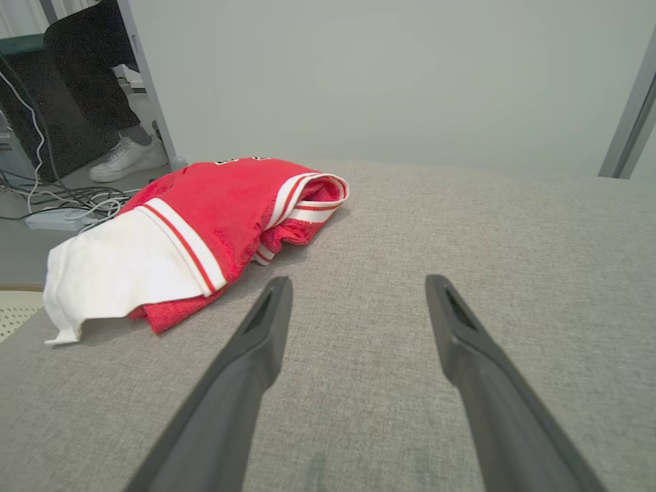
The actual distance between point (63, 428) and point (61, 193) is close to 142.4 cm.
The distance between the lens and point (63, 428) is 18.8 cm.
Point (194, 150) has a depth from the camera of 86.7 cm.
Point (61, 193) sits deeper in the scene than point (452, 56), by 72.4 cm.
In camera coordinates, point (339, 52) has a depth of 64.3 cm.
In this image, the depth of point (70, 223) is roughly 120.9 cm.
